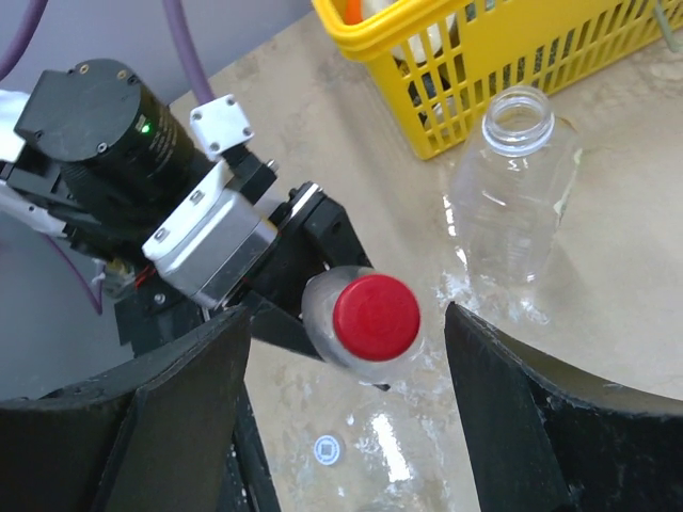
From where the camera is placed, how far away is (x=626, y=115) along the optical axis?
0.45 metres

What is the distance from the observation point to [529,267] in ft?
1.26

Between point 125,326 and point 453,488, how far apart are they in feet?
1.52

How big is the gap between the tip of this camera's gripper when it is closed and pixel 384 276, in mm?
19

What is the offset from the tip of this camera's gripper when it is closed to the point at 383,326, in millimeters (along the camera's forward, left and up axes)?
(-3, -13, -4)

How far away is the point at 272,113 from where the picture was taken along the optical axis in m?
0.62

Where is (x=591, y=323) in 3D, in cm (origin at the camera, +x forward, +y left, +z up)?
(40.0, -23.2, -5.9)

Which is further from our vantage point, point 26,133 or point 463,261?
point 463,261

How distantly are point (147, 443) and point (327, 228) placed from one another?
153mm

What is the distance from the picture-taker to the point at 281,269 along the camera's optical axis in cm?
22.3

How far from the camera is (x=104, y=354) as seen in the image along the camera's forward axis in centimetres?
58.0

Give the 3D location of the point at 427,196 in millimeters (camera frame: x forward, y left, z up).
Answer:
(495, -91, 77)

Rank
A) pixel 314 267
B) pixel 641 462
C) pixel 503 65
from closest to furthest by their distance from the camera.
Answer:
pixel 641 462 → pixel 314 267 → pixel 503 65

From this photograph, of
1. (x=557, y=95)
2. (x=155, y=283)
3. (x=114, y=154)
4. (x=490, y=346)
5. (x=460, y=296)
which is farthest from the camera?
(x=155, y=283)

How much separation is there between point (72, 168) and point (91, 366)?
0.49 metres

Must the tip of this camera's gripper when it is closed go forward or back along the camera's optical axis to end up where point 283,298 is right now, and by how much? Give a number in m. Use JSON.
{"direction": "forward", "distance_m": 0.083}

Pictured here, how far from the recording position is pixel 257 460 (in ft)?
1.55

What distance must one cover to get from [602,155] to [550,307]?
0.579 feet

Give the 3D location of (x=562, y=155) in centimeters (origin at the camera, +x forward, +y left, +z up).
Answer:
(26.5, -13.5, 6.8)

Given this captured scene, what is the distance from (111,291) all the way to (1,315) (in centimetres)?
17.6

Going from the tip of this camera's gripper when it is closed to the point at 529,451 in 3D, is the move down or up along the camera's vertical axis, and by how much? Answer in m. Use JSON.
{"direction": "down", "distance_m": 0.017}

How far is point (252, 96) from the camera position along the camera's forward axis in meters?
0.64

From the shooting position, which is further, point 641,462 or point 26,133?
point 26,133

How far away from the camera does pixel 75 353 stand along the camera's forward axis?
59.9 centimetres

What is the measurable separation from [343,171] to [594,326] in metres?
0.34

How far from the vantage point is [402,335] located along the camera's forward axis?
0.15m

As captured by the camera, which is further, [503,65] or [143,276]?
[143,276]
